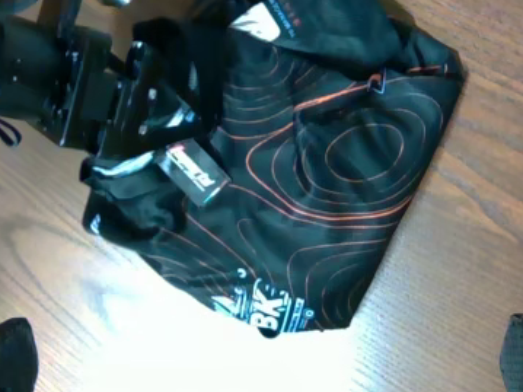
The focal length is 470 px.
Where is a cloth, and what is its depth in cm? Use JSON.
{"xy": [338, 98], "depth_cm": 31.7}
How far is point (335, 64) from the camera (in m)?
0.32
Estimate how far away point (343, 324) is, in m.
0.34
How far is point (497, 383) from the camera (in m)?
0.32
